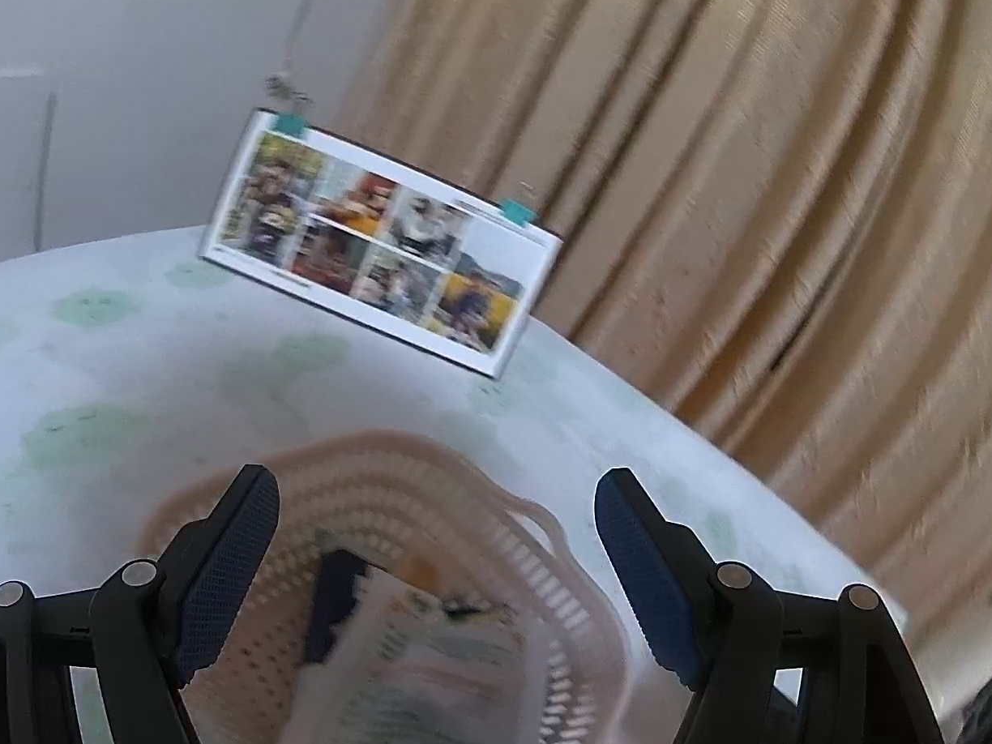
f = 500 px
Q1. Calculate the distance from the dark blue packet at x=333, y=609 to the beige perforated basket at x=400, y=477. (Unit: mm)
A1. approx. 72 mm

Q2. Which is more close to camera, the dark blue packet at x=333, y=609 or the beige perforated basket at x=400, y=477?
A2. the dark blue packet

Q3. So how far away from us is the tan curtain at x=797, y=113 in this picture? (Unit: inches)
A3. approx. 26.5 in

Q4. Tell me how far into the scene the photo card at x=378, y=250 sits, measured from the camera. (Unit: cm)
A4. approx. 41.8 cm

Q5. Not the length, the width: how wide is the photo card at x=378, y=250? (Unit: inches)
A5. approx. 5.5 in

